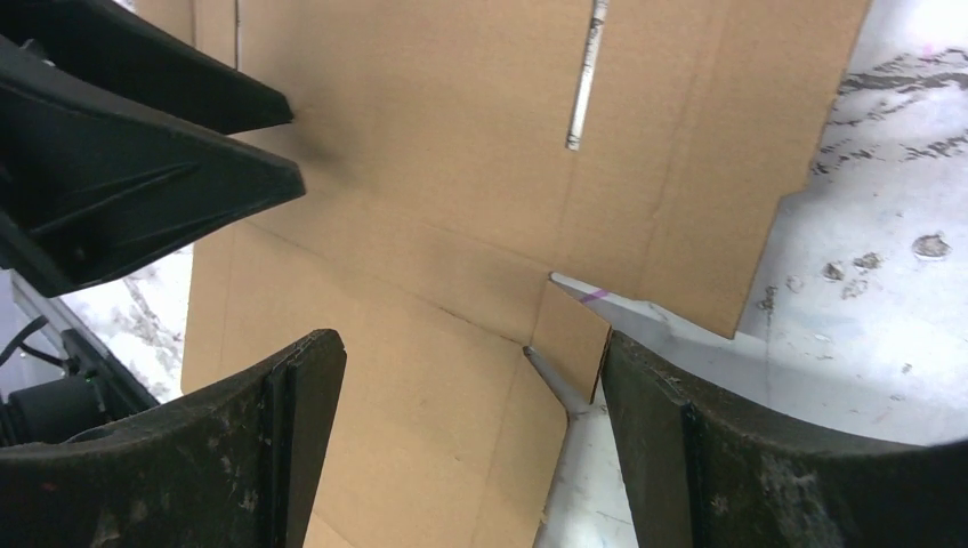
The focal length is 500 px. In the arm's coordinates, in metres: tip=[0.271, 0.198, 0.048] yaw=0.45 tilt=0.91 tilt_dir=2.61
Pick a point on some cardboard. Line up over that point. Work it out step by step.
Cardboard: at (454, 206)
Going straight down, the gripper lands at: (530, 316)
Error right in the picture ≈ -0.032 m
Error up in the picture ≈ 0.039 m
Picture right, in the arm's axes = (cos(yaw), sin(yaw)) = (cos(0.45), sin(0.45)) = (0.900, 0.435)
Picture up, in the arm's axes = (-sin(yaw), cos(yaw)) = (-0.435, 0.900)
Move = error right × picture right + error up × picture up = -0.032 × (0.900, 0.435) + 0.039 × (-0.435, 0.900) = (-0.046, 0.021) m
Goal = tip + move = (0.271, 0.198) + (-0.046, 0.021) = (0.225, 0.219) m
Length of the move = √((-0.046)² + 0.021²) = 0.051 m
Lined up before the move (within 0.02 m)? 0.051 ≥ 0.02, so no
